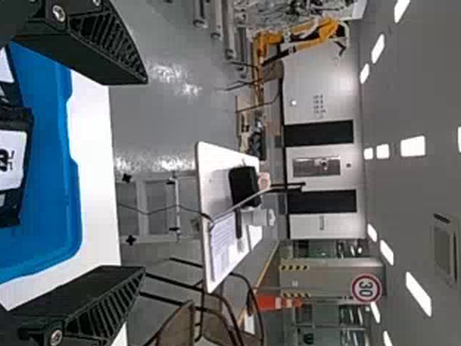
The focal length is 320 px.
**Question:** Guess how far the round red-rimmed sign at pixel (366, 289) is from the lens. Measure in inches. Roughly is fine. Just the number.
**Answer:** 188

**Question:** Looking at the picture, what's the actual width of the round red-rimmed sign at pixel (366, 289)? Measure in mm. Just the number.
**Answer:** 438

